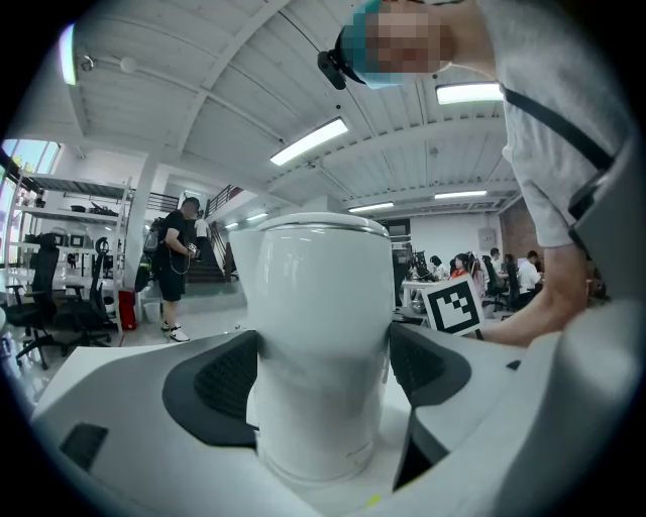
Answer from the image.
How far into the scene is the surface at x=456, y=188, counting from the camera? 248 cm
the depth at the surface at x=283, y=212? 430 cm
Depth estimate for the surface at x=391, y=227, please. 487 cm
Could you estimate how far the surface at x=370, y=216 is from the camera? 469 cm
